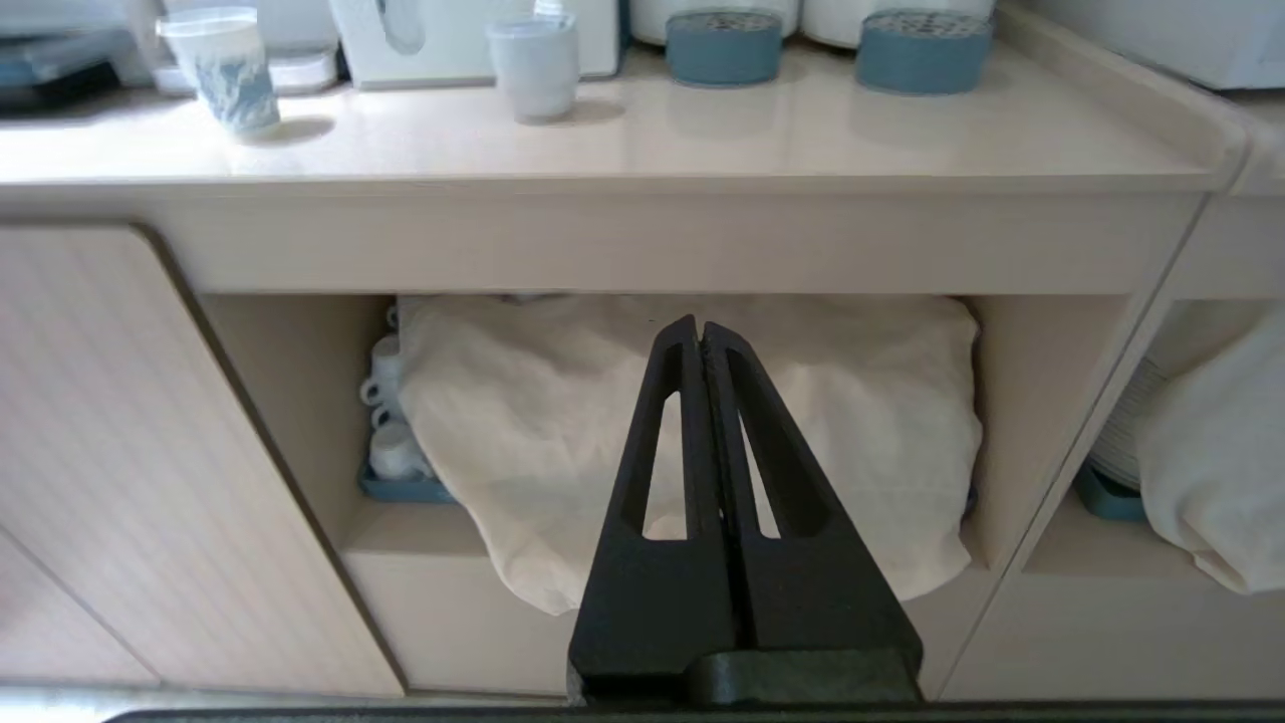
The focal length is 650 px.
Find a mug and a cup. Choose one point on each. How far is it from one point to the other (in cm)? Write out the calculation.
Mug: pixel (399, 463), depth ≈ 85.7 cm
Cup: pixel (533, 41), depth ≈ 53.8 cm
Offset across the image ≈ 45.9 cm
Depth offset = 85.7 − 53.8 = 31.9 cm
Total distance = √(offset across the image² + depth offset²) = √(45.9² + 31.9²) = 55.9 cm
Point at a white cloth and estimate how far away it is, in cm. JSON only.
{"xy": [524, 370], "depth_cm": 80.4}
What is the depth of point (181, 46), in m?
0.520
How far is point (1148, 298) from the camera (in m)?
0.527
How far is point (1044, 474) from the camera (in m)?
0.665
